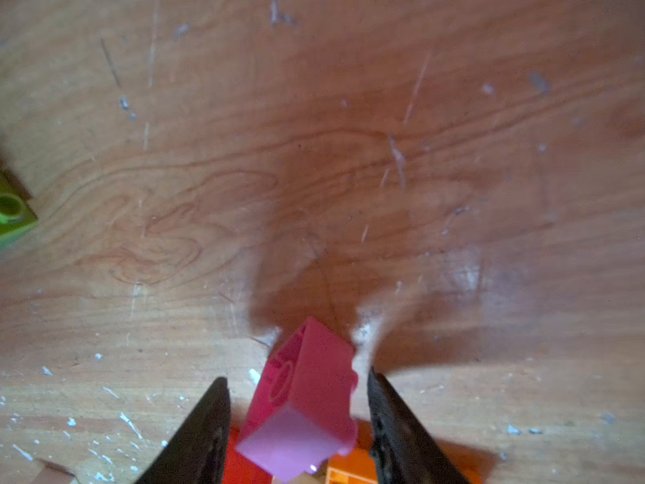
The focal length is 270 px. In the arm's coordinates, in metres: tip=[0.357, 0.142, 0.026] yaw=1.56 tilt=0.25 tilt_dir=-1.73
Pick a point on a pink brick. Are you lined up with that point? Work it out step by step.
Pink brick: at (300, 427)
Spot straight below the gripper: (300, 390)
Gap right in the image ≈ 0.005 m
Gap up in the image ≈ 0.014 m, after correcting for the viewing angle (in raw pixels, the point is below the landing spot)
Image right, in the arm's axes = (cos(yaw), sin(yaw)) = (cos(1.56), sin(1.56)) = (0.011, 1.000)
Image up, in the arm's axes = (-sin(yaw), cos(yaw)) = (-1.000, 0.011)
Move = gap right × image right + gap up × image up = 0.005 × (0.011, 1.000) + 0.014 × (-1.000, 0.011) = (-0.014, 0.005) m
Target = tip + move = (0.357, 0.142) + (-0.014, 0.005) = (0.343, 0.147) m
Distance to move = √((-0.014)² + 0.005²) = 0.015 m
Lined up (within 0.02 m)? 0.015 < 0.02, so yes
